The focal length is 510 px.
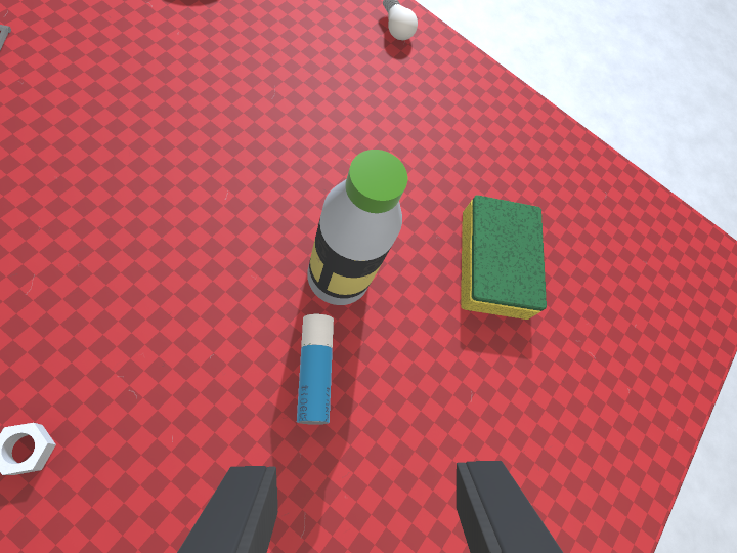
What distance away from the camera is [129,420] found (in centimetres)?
31.6

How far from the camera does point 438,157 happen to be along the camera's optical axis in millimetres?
440

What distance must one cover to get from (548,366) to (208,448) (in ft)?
0.818

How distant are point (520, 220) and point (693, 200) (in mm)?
1239

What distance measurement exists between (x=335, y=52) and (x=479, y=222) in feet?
0.689

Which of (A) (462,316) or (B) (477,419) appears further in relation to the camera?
(A) (462,316)

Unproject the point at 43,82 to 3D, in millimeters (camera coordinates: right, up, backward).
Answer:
(-249, 148, -390)

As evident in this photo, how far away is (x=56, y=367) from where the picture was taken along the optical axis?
1.046 feet

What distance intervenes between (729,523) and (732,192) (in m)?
0.865

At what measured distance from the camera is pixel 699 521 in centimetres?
103.8

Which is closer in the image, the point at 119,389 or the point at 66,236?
the point at 119,389

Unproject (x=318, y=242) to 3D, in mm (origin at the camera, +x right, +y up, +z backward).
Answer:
(-30, 21, -312)

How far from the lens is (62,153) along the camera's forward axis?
1.221ft

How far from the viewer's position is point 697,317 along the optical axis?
17.01 inches

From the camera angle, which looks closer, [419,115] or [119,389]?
[119,389]

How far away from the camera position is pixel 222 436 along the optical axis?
1.060 ft

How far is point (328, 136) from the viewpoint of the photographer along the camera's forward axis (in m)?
0.425
